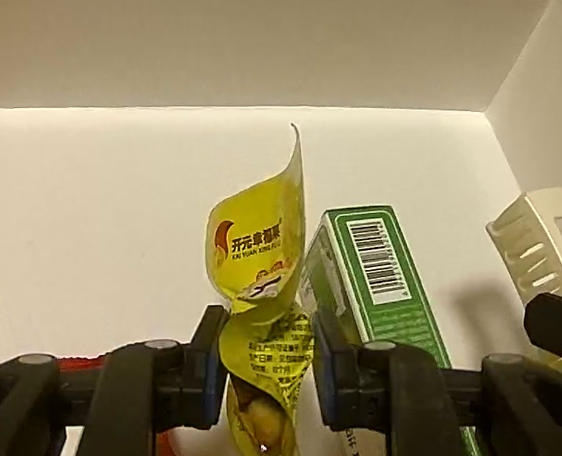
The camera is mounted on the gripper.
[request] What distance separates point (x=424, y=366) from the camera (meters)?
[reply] 0.096 m
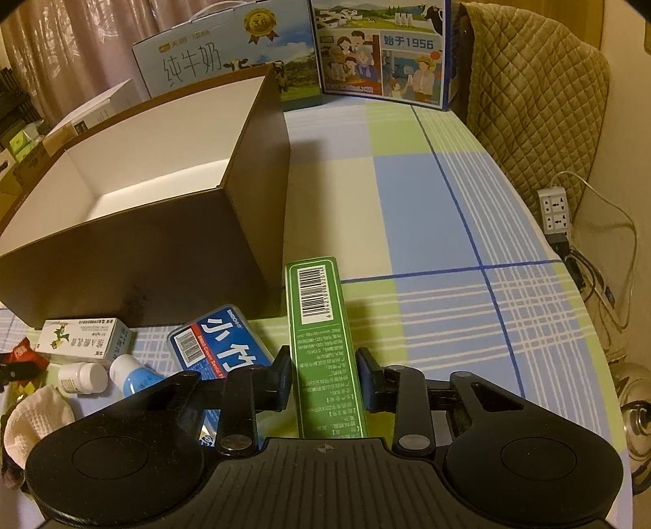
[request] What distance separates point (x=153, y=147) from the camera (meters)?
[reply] 0.334 m
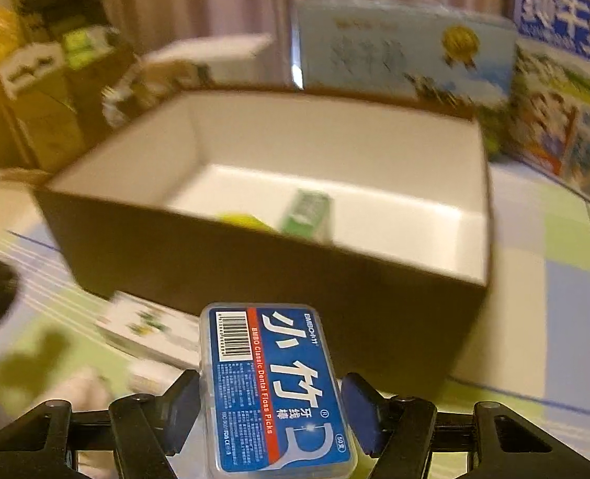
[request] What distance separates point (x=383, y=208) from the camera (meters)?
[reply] 0.416 m
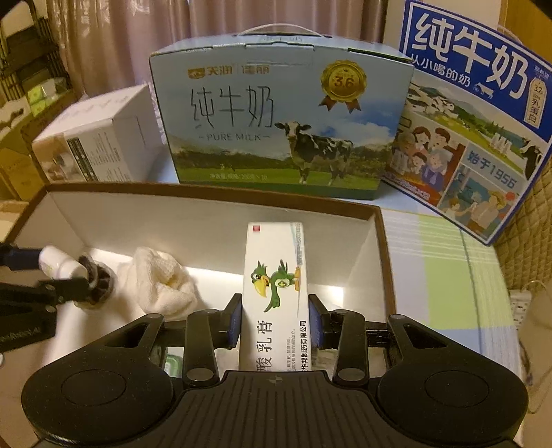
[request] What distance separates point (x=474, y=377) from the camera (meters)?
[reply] 0.045 m
